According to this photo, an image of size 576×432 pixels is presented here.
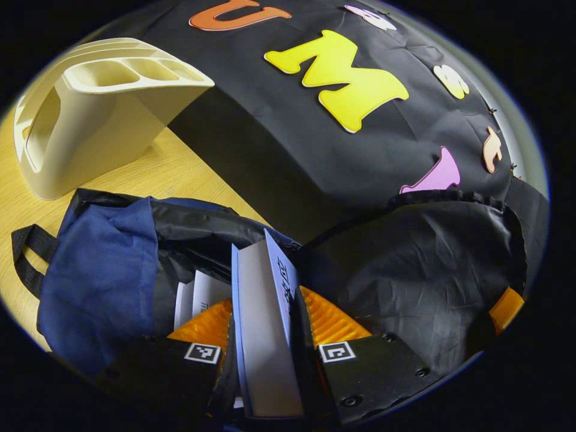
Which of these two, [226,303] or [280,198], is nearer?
[226,303]

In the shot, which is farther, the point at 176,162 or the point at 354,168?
the point at 354,168

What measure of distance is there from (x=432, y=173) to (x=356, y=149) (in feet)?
0.888

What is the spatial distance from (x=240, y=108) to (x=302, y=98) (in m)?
0.157

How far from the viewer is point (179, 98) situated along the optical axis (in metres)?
0.164

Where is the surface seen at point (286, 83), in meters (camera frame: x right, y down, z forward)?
(0.006, -0.378, 0.370)

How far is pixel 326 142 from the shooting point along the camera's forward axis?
0.434 m

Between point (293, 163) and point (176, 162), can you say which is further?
point (293, 163)

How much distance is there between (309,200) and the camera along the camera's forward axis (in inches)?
19.49

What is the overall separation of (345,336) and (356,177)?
17.69 inches

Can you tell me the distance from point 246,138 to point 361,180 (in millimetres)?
313

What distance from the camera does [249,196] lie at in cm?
50.2

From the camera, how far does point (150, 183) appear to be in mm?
254

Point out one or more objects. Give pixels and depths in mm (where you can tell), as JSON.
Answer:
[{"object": "wooden table", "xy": [10, 204]}, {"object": "schoolbag", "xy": [99, 282]}, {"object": "cream bookshelf", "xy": [93, 114]}, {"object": "book", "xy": [264, 336], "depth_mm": 91}]

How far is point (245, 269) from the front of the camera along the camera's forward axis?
136mm

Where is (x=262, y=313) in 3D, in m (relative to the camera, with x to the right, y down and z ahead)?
(-0.015, 0.070, 0.105)

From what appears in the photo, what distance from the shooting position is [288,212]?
0.523m

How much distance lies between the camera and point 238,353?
0.249ft
